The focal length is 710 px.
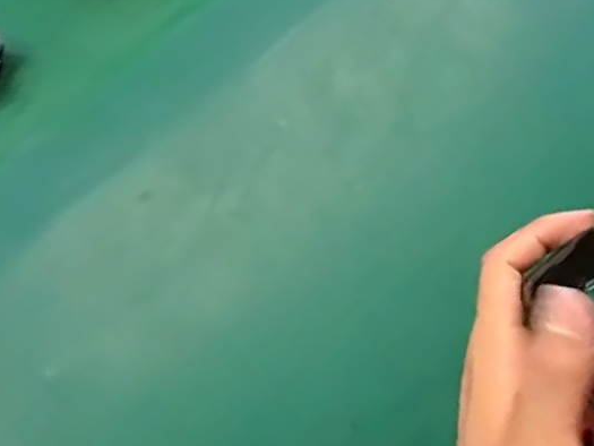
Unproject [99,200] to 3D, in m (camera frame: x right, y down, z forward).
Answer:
(-0.105, -0.015, 0.441)

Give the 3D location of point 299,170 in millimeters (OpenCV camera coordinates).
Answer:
(3, -31, 416)

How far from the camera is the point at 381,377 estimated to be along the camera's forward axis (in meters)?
0.41

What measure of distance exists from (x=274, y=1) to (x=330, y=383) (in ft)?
0.75

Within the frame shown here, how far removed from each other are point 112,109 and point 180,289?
0.383 feet

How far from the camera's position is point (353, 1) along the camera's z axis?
427 mm

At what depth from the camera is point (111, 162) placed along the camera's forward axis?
445 millimetres

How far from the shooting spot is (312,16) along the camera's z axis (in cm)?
43.3

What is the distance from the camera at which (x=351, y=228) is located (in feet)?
1.33

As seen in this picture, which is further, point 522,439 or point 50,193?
point 50,193

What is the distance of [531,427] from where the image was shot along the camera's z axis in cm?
23.0

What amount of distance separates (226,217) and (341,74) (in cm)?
10.4

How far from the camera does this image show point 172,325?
42.4 centimetres

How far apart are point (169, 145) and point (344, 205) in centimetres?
10.9

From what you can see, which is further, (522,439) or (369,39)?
(369,39)

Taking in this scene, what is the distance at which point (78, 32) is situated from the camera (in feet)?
1.57

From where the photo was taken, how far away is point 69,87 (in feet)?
1.54

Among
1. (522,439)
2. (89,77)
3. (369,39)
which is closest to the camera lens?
(522,439)

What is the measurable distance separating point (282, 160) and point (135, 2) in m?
0.15

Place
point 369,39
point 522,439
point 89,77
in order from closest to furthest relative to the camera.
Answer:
point 522,439 < point 369,39 < point 89,77

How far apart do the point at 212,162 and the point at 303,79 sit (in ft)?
0.23

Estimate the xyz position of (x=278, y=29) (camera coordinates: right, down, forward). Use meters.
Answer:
(-0.010, -0.118, 0.438)
